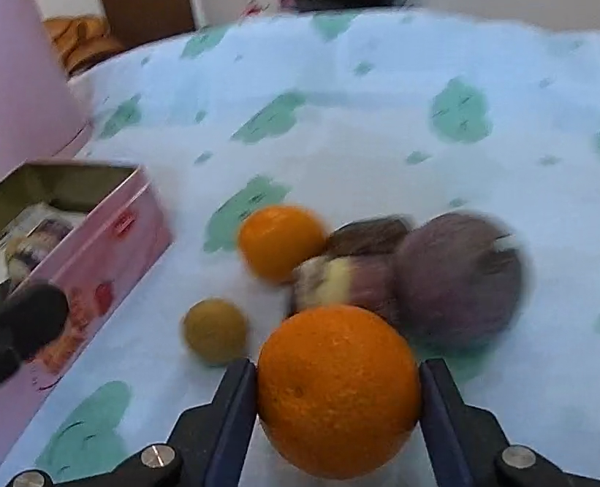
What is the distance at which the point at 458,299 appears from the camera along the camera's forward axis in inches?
5.42

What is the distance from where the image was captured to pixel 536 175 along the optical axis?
0.237 meters

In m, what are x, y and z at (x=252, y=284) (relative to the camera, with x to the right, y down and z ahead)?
(-0.022, 0.019, 0.211)

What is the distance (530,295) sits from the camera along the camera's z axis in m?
0.171

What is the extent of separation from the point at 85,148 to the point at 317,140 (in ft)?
0.784

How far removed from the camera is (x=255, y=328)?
18.9 centimetres

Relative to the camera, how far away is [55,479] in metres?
0.144

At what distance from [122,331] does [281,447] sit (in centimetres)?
12.7

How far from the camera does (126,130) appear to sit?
0.403 m

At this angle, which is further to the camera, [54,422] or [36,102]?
[36,102]

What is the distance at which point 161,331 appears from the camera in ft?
0.653

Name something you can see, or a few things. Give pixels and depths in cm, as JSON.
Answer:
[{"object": "small green-brown fruit", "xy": [215, 333], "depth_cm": 16.9}, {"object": "pink tin box", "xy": [109, 256], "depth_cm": 21.1}, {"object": "purple round fruit", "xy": [460, 283], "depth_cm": 13.7}]

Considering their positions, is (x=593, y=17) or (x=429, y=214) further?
(x=593, y=17)

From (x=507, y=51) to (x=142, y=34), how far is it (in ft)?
14.209

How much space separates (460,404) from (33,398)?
0.600ft

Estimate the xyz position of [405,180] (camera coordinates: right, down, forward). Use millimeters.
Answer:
(61, -37, 253)

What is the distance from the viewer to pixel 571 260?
0.180 meters

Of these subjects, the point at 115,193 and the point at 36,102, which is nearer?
the point at 115,193
